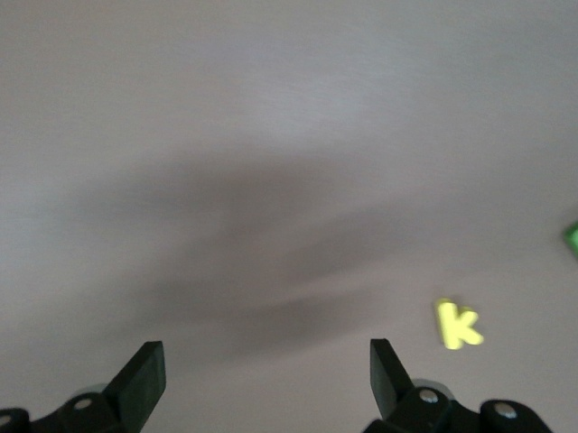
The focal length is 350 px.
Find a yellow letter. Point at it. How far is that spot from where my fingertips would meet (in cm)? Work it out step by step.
Where the fingertips would meet: pixel (267, 345), depth ≈ 16.4 cm
Yellow letter: pixel (456, 324), depth ≈ 22.0 cm
Forward = object depth - fingertip depth = 22.0 - 16.4 = 5.6 cm
Right of the fingertips ≈ 11.6 cm
Down from the fingertips ≈ 0.8 cm
Distance = sqrt(forward^2 + right^2 + down^2) = sqrt(5.6^2 + 11.6^2 + 0.8^2) = 12.9 cm
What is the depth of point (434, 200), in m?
0.211
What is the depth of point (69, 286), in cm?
22.0
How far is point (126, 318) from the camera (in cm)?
22.5
